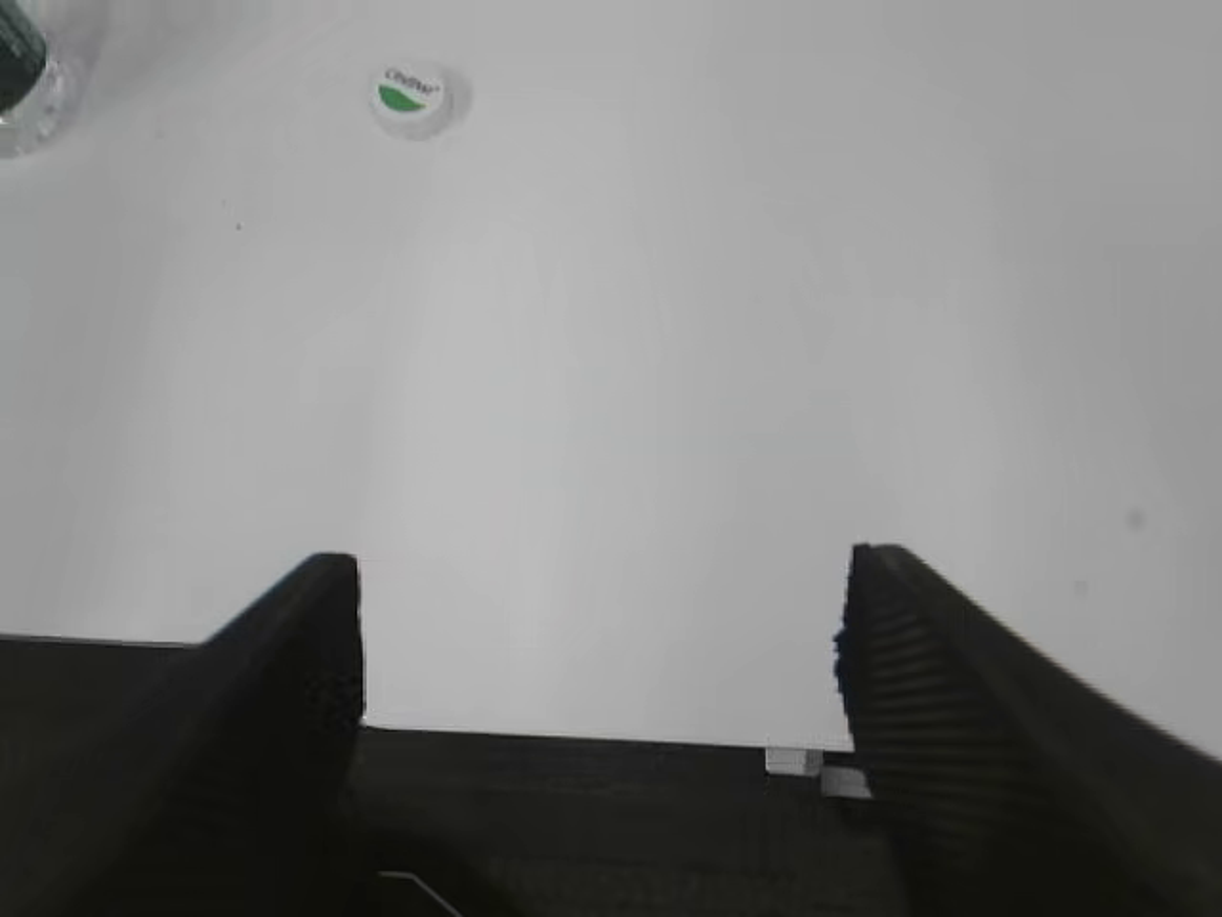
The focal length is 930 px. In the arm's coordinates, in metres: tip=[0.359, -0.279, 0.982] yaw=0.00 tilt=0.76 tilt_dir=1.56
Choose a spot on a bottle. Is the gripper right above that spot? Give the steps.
Bottle: pixel (35, 90)
Where the gripper would land: (587, 704)
Error right in the image ≈ -0.217 m
Error up in the image ≈ 0.233 m
Image right, in the arm's axes = (cos(yaw), sin(yaw)) = (cos(0.00), sin(0.00)) = (1.000, 0.000)
Image up, in the arm's axes = (-sin(yaw), cos(yaw)) = (0.000, 1.000)
Move = error right · image right + error up · image up = -0.217 · (1.000, 0.000) + 0.233 · (0.000, 1.000) = (-0.217, 0.233) m
Target = tip + move = (0.359, -0.279) + (-0.217, 0.233) = (0.142, -0.046) m
Distance to move = √((-0.217)² + 0.233²) = 0.318 m
Lined up (within 0.02 m)? 0.318 ≥ 0.02, so no
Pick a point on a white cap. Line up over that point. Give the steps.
White cap: pixel (409, 90)
Where the gripper would land: (587, 704)
Error right in the image ≈ -0.077 m
Error up in the image ≈ 0.255 m
Image right, in the arm's axes = (cos(yaw), sin(yaw)) = (cos(0.00), sin(0.00)) = (1.000, 0.000)
Image up, in the arm's axes = (-sin(yaw), cos(yaw)) = (0.000, 1.000)
Move = error right · image right + error up · image up = -0.077 · (1.000, 0.000) + 0.255 · (0.000, 1.000) = (-0.077, 0.255) m
Target = tip + move = (0.359, -0.279) + (-0.077, 0.255) = (0.282, -0.024) m
Distance to move = √((-0.077)² + 0.255²) = 0.266 m
Lined up already (within 0.02 m)? 0.266 ≥ 0.02, so no
